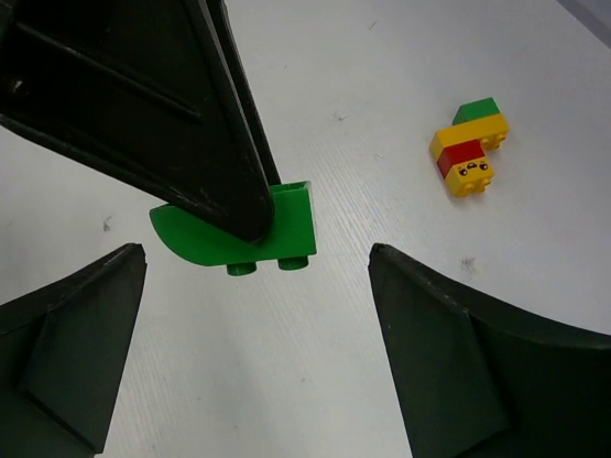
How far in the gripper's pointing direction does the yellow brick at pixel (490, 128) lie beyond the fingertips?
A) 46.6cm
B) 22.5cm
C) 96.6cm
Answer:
B
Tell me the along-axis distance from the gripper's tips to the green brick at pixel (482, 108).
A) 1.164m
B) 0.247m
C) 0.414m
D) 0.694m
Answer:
B
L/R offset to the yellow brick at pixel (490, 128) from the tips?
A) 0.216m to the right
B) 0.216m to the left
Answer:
A
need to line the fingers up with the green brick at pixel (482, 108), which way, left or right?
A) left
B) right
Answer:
B
